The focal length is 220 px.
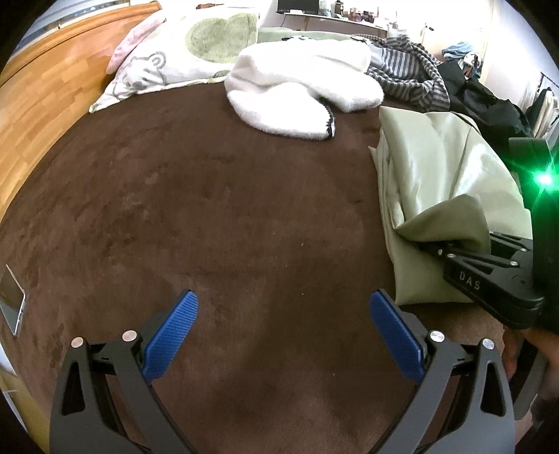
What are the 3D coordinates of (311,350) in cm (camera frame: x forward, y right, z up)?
(14.3, 2.2, -8.9)

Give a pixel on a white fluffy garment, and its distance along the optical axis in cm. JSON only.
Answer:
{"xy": [300, 87], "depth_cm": 32.6}

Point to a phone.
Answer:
(12, 307)

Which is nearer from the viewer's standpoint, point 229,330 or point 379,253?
point 229,330

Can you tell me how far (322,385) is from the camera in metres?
0.126

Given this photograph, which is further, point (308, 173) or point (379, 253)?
point (308, 173)

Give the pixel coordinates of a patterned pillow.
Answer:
[182, 56]

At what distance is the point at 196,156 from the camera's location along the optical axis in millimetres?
278

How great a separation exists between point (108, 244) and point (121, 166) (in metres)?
0.163

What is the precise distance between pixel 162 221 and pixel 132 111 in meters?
0.463

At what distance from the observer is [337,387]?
124 mm

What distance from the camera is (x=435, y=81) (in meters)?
0.372

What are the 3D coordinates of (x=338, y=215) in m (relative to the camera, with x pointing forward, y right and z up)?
(0.222, 0.061, 0.017)

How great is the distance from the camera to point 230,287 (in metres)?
0.171

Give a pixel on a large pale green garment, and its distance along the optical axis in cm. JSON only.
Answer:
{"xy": [440, 182], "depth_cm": 19.0}

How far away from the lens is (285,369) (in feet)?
0.439

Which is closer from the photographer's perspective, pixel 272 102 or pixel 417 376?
pixel 417 376

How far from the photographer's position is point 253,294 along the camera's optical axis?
169 mm

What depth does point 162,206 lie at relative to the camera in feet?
0.729

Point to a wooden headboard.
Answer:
(45, 91)

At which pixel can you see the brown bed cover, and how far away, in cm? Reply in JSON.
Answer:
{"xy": [210, 210], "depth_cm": 22.1}

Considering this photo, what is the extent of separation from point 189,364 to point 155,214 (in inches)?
6.49

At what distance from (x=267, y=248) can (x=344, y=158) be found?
180 mm
